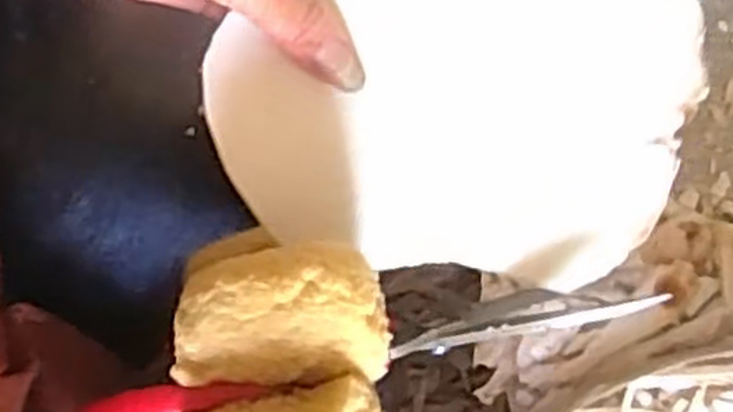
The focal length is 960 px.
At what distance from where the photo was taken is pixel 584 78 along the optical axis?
1.048ft

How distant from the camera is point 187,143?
0.414 metres

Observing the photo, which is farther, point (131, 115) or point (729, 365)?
point (131, 115)

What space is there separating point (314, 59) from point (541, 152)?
0.082 meters

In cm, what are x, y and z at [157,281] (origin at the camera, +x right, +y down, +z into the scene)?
(-9.1, 3.2, 43.1)

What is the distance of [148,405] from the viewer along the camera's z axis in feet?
0.918

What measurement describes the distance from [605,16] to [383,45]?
0.076 metres

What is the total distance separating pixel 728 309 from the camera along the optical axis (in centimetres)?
36.0

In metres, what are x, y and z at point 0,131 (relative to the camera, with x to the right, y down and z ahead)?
(-0.147, -0.031, 0.396)

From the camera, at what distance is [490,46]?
324 mm

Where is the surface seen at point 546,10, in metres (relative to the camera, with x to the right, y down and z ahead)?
(0.062, -0.067, 0.321)

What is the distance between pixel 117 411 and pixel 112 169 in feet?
0.501

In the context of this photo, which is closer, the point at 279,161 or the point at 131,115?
the point at 279,161

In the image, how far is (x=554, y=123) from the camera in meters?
0.320

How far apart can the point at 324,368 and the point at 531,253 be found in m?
0.084

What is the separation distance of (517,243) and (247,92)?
10.3cm

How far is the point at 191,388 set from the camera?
0.278 metres

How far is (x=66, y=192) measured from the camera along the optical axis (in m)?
0.409

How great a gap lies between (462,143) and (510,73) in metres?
0.029

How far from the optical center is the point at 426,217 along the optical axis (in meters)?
0.324
